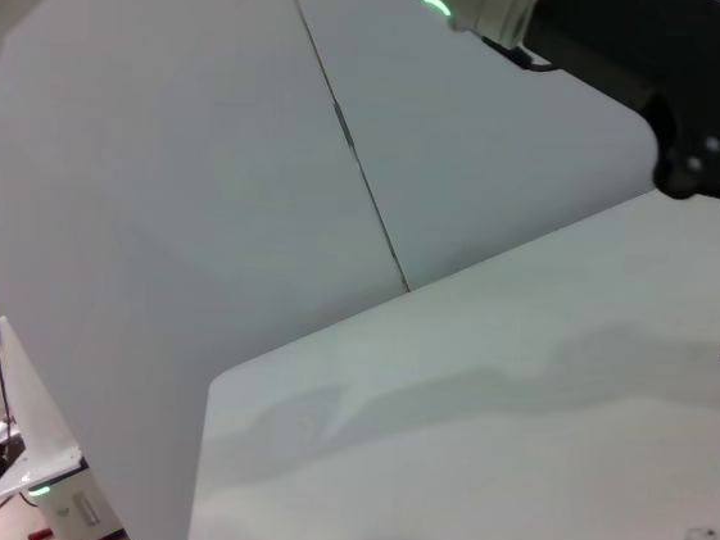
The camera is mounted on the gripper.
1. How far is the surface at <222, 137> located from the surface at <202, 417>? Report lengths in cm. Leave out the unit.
30.8
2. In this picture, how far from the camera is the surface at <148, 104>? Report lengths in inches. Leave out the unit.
30.4
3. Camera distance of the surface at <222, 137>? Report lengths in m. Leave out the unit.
0.786
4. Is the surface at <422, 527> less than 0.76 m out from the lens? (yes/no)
Yes
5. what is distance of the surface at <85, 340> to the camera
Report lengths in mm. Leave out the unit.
832
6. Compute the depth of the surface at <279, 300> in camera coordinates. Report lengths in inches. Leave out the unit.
33.0
